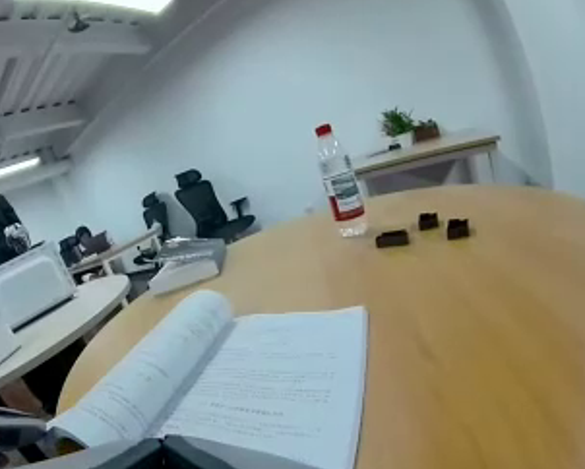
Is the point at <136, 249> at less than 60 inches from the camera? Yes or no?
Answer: No.
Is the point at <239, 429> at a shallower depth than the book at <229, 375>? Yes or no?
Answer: Yes.
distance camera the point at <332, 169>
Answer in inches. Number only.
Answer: 24.3
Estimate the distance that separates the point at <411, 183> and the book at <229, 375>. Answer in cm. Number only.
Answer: 271.7
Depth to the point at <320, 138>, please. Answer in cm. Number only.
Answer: 62.9
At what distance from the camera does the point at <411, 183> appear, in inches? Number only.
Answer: 106.5
